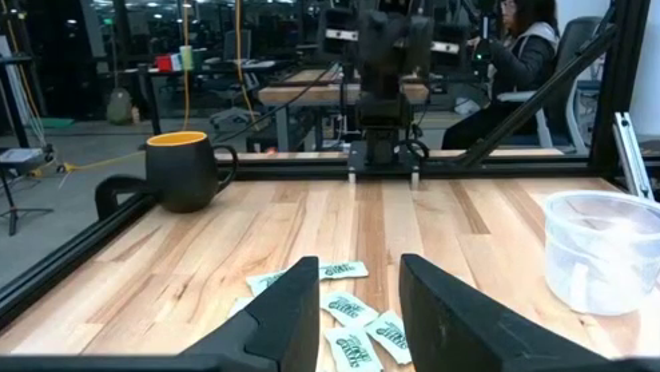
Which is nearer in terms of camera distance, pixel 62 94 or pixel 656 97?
pixel 656 97

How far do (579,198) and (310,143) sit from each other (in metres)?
1.999

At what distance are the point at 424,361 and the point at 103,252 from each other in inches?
21.19

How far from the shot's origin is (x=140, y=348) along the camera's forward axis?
1.175 feet

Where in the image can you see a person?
[521, 35]

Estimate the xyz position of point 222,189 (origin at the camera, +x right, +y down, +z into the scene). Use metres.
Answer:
(-0.180, 0.006, 0.722)

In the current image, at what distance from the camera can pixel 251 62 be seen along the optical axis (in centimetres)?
331.6

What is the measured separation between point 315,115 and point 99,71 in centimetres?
326.4

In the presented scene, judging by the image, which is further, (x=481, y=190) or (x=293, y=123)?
(x=293, y=123)

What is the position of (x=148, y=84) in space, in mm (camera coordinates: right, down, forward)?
(-1468, -816, 3500)

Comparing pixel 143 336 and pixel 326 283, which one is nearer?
pixel 143 336

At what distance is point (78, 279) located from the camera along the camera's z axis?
0.469 meters

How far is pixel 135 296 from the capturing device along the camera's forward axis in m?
0.434

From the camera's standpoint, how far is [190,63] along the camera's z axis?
3.453 metres

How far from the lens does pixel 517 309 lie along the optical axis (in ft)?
1.284

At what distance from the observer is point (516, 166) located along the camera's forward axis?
0.748 metres

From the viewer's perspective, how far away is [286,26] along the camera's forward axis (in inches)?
151.18

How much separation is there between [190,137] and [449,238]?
0.404 metres
